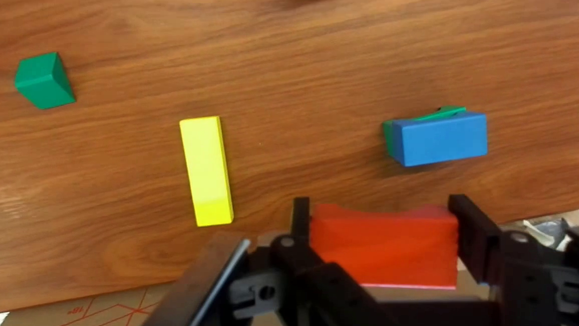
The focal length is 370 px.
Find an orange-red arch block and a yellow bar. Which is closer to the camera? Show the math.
Orange-red arch block: at (385, 248), depth ≈ 15.5 cm
Yellow bar: at (206, 170), depth ≈ 30.2 cm
Depths: 15.5 < 30.2
Closer: orange-red arch block
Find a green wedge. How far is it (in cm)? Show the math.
Position in the image: (44, 82)
Endpoints: (35, 56), (49, 108)
Apparent span = √((49 - 35)² + (108 - 56)²) = 54 px
Actual span ≈ 4.0 cm
Distance = focal length × actual span / apparent span = 370 × 4.0 / 54 = 27.4 cm
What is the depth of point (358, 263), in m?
0.157
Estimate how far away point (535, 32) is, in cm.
30.8
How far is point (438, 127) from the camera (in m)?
0.259
